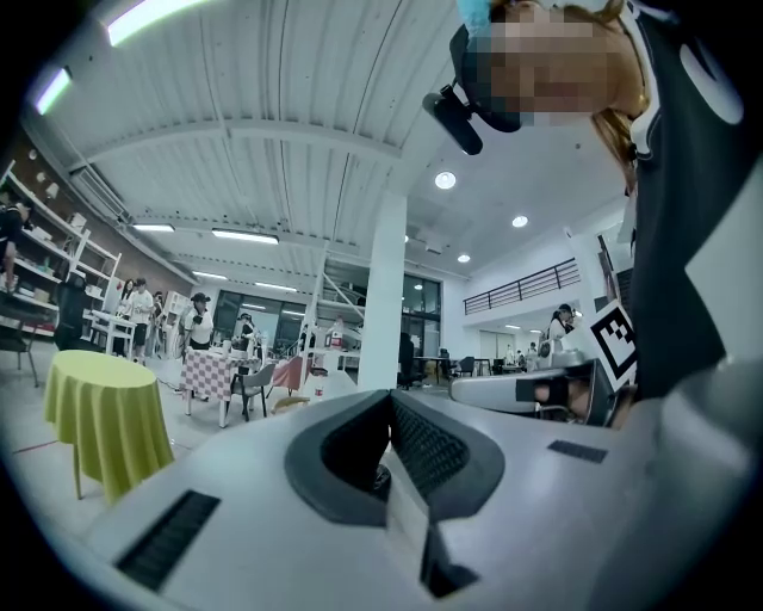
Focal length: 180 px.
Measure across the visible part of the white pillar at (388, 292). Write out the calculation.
Real size ≈ 27.6 cm
Edge pixels: (368, 291), (401, 294)
Apparent size = √((401 − 368)² + (294 − 291)²) = 33 px
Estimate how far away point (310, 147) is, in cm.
146.3
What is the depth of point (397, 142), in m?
1.430
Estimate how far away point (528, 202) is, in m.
3.943
